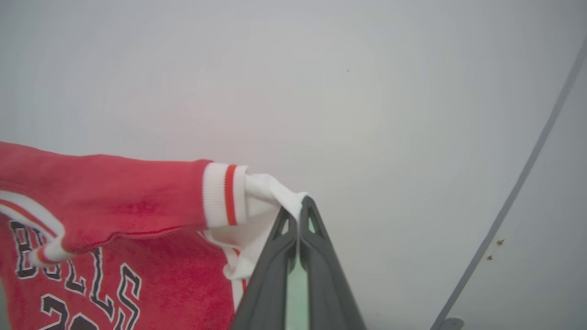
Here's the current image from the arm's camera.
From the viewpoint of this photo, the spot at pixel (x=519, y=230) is 31.3 centimetres away.
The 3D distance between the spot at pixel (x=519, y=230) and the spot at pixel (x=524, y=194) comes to 6.2 centimetres.
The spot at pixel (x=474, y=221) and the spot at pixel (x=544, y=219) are 10.7 centimetres apart.
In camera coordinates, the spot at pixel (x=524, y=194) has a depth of 29.1 centimetres.
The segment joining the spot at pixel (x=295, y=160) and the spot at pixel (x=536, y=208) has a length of 34.3 centimetres.
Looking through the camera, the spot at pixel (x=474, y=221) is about 30.6 centimetres away.
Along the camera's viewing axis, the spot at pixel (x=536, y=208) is 29.9 centimetres out.
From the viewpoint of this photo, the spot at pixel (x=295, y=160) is 29.8 centimetres away.
